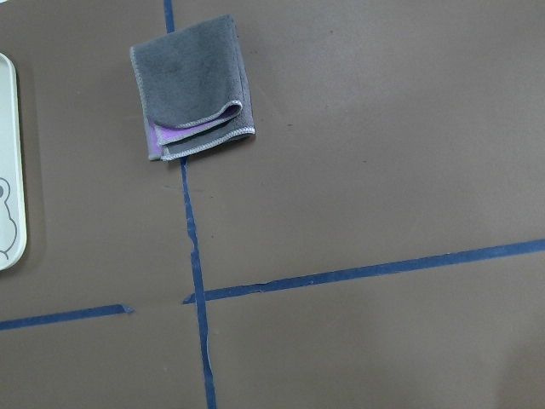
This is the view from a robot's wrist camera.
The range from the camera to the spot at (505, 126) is 0.356 metres.
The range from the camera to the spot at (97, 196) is 0.435 metres.
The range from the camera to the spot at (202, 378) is 0.384 metres.
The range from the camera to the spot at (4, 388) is 0.429 metres.
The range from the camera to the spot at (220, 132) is 0.401 metres.
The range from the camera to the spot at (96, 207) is 0.434 metres.
